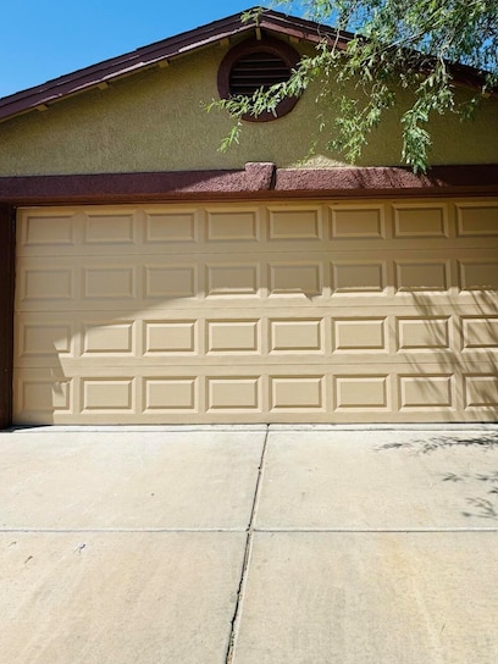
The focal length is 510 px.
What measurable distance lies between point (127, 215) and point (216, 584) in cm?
436

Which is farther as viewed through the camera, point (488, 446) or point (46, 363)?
point (46, 363)

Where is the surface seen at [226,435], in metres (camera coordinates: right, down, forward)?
(-0.23, 1.10, 5.83)

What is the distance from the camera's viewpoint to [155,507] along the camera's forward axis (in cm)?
411

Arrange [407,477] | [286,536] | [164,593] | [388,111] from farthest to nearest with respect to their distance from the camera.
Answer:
[388,111], [407,477], [286,536], [164,593]

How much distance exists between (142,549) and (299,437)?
252cm

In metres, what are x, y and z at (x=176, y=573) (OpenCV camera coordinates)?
(-0.41, 1.38, 3.21)

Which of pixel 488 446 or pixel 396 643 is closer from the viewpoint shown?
pixel 396 643

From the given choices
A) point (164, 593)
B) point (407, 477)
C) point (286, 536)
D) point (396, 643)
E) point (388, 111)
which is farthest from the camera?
point (388, 111)

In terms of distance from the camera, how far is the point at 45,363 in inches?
249

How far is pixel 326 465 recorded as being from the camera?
190 inches

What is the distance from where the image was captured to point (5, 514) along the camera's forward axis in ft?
13.5

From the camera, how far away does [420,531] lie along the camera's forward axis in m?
3.56

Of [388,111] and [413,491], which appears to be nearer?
[413,491]

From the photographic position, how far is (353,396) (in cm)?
598

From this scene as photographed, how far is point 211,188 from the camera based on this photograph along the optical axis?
5800 mm

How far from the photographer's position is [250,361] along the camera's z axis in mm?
6065

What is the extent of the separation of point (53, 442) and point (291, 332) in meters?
2.84

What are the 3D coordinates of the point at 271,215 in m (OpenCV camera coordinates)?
(0.27, -1.40, 5.99)

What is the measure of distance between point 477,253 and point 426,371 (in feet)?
4.92

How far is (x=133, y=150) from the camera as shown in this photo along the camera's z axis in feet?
19.4

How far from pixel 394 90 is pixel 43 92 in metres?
4.00

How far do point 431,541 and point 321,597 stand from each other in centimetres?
94
